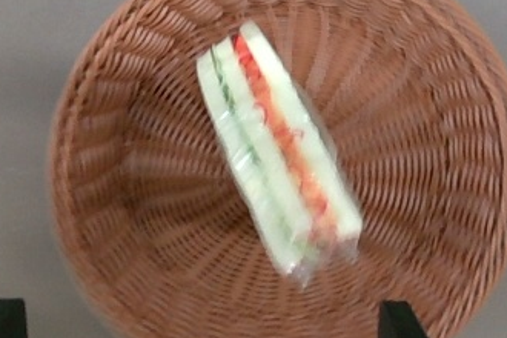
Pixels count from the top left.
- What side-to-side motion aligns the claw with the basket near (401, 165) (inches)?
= 5 right
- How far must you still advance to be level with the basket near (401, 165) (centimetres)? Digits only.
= 24
